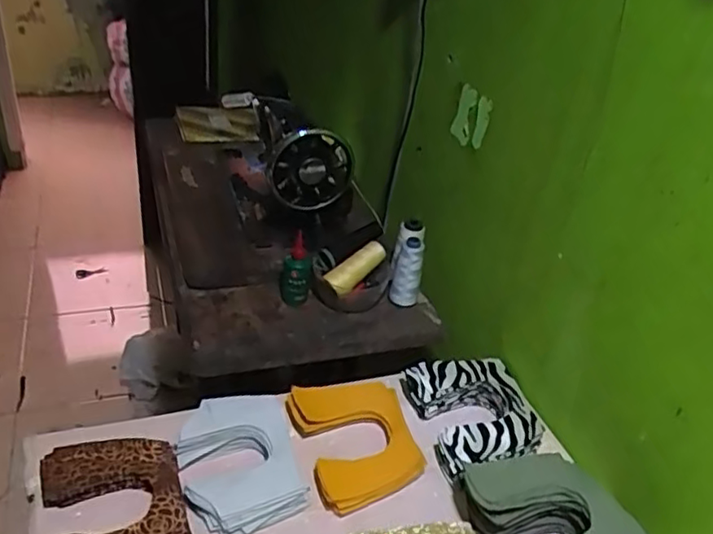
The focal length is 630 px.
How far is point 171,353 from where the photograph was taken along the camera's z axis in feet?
5.64

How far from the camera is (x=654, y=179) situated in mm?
640

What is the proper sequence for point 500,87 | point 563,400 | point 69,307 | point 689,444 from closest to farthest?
point 689,444 → point 563,400 → point 500,87 → point 69,307

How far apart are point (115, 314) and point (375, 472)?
1.67 metres

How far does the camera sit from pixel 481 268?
0.96m

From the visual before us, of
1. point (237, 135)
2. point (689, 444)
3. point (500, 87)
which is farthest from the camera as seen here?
point (237, 135)

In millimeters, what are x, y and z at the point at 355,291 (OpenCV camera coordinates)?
(-2, 37, 976)

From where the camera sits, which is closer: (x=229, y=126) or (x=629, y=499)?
(x=629, y=499)

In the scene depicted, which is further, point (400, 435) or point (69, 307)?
point (69, 307)

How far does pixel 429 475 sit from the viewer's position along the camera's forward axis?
2.420 feet

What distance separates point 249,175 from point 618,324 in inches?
31.42

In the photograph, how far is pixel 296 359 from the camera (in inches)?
35.51

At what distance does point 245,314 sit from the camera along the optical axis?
3.138 feet

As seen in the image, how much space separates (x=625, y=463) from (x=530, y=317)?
21.9 centimetres

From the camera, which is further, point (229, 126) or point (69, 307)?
point (69, 307)

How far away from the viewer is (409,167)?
45.88 inches

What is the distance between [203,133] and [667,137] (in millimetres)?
1114

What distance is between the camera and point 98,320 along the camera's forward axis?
7.055 feet

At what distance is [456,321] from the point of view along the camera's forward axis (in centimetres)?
96.7

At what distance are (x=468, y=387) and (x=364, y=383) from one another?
5.31 inches

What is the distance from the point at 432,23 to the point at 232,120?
654 millimetres

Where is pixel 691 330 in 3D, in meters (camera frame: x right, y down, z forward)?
(0.332, 0.063, 0.622)

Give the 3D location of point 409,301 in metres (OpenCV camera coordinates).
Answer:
(0.087, 0.056, 1.020)
